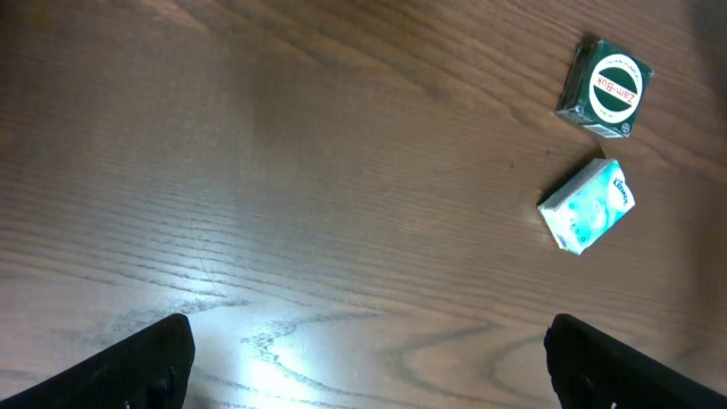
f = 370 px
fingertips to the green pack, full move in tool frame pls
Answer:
19.9 cm right, 1.8 cm up, 24.5 cm forward
